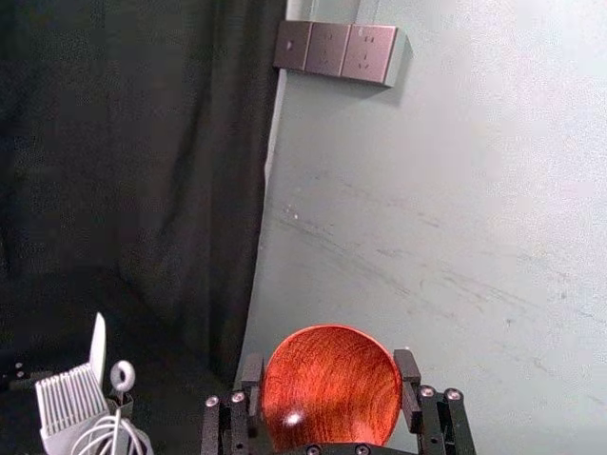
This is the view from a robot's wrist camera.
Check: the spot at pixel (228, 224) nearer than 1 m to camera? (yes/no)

yes

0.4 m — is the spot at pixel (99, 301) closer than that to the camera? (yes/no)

no

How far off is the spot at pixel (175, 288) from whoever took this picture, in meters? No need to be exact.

0.89 m

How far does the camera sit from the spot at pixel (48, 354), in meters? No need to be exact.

0.56 m

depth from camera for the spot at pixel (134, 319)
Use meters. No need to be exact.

0.67 m

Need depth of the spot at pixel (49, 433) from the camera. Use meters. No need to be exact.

0.21 m

